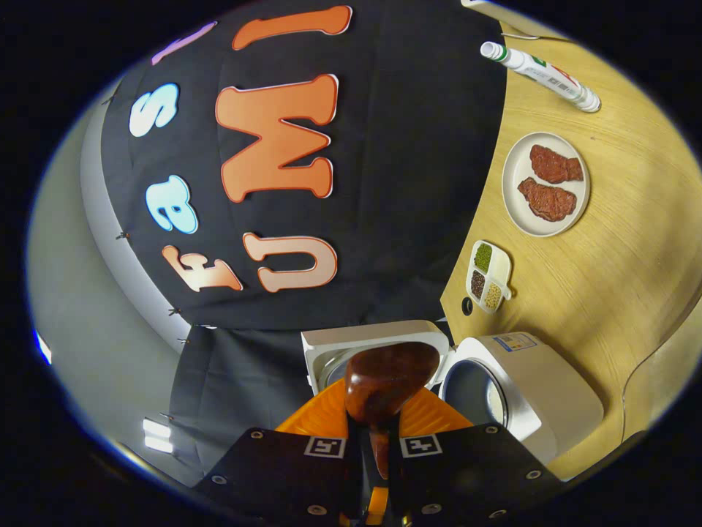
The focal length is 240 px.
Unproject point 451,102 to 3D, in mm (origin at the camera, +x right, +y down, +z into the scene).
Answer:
(229, -444, 395)

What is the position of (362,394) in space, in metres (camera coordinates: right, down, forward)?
(0.003, 0.057, 0.076)

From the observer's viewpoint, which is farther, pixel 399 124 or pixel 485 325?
pixel 485 325

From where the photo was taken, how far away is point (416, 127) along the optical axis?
17.97 inches

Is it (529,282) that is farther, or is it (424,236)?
(424,236)

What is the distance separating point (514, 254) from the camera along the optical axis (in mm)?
424

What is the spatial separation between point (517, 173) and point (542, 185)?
0.083 m

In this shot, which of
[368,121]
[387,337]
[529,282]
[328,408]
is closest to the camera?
[328,408]

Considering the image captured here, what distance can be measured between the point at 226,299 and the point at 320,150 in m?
0.806

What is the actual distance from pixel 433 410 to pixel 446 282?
0.902m

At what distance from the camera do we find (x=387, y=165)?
537mm

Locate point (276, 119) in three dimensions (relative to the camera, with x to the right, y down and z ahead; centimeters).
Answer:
(-18.3, -38.3, 43.5)

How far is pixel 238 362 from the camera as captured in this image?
91.5cm

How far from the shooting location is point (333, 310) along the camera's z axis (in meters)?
0.984

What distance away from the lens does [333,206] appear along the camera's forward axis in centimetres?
62.7

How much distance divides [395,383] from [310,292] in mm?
862

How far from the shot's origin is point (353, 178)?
56.4 centimetres

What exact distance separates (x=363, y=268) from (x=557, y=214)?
24.85 inches

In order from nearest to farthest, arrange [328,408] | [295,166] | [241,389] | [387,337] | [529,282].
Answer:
1. [328,408]
2. [387,337]
3. [529,282]
4. [295,166]
5. [241,389]

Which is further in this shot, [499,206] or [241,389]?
[241,389]

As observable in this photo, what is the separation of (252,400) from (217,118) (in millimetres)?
1103

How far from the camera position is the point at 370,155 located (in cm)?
51.6

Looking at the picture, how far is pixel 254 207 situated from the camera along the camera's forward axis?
616mm
